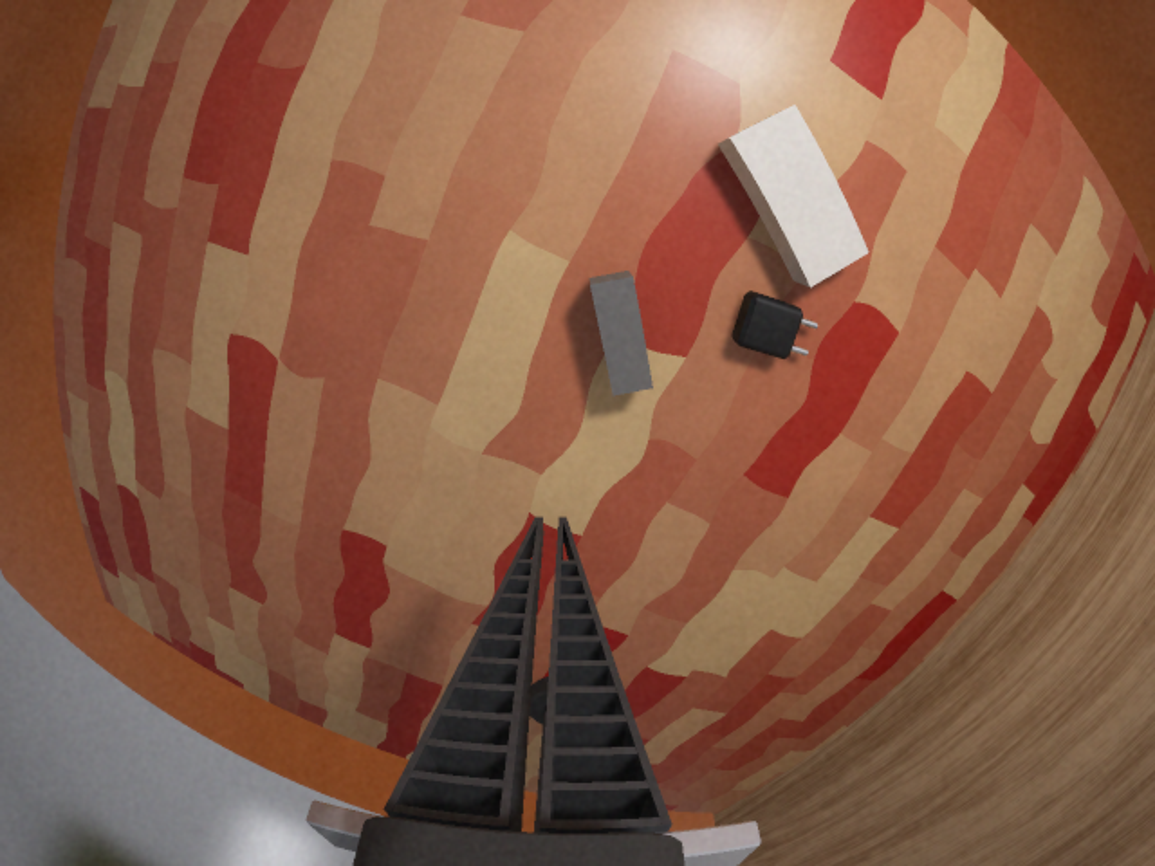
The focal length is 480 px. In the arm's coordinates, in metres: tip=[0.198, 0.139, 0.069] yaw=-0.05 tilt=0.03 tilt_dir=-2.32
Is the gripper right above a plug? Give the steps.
Plug: pixel (769, 325)
Going straight down, the gripper lands at: (565, 388)
Error right in the image ≈ 0.124 m
Error up in the image ≈ 0.050 m
Image right, in the arm's axes = (cos(yaw), sin(yaw)) = (cos(-0.05), sin(-0.05)) = (0.999, -0.050)
Image up, in the arm's axes = (-sin(yaw), cos(yaw)) = (0.050, 0.999)
Move = error right * image right + error up * image up = 0.124 * (0.999, -0.050) + 0.050 * (0.050, 0.999) = (0.126, 0.044) m
Target = tip + move = (0.198, 0.139) + (0.126, 0.044) = (0.324, 0.183) m
Length of the move = sqrt(0.126^2 + 0.044^2) = 0.133 m
Lined up (within 0.02 m)? 0.133 >= 0.02, so no
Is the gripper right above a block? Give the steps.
Block: pixel (621, 332)
Going straight down, the gripper lands at: (565, 388)
Error right in the image ≈ 0.033 m
Error up in the image ≈ 0.045 m
Image right, in the arm's axes = (cos(yaw), sin(yaw)) = (cos(-0.05), sin(-0.05)) = (0.999, -0.050)
Image up, in the arm's axes = (-sin(yaw), cos(yaw)) = (0.050, 0.999)
Move = error right * image right + error up * image up = 0.033 * (0.999, -0.050) + 0.045 * (0.050, 0.999) = (0.035, 0.043) m
Target = tip + move = (0.198, 0.139) + (0.035, 0.043) = (0.233, 0.182) m
Length of the move = sqrt(0.035^2 + 0.043^2) = 0.055 m
Lined up (within 0.02 m)? 0.055 >= 0.02, so no
